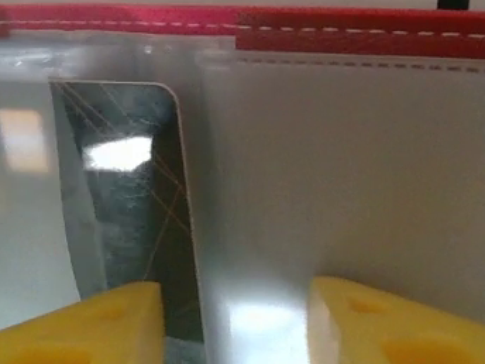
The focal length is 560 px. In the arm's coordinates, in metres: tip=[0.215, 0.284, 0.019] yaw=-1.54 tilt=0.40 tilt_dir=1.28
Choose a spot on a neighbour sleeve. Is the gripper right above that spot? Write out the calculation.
Neighbour sleeve: at (406, 184)
Going straight down, the gripper lands at: (244, 292)
Error right in the image ≈ 0.025 m
Error up in the image ≈ 0.025 m
Image right, in the arm's axes = (cos(yaw), sin(yaw)) = (cos(-1.54), sin(-1.54)) = (0.031, -1.000)
Image up, in the arm's axes = (-sin(yaw), cos(yaw)) = (1.000, 0.031)
Move = error right × image right + error up × image up = 0.025 × (0.031, -1.000) + 0.025 × (1.000, 0.031) = (0.026, -0.024) m
Target = tip + move = (0.215, 0.284) + (0.026, -0.024) = (0.241, 0.260) m
Distance to move = √(0.026² + (-0.024)²) = 0.035 m
Lined up (within 0.02 m)? 0.035 ≥ 0.02, so no
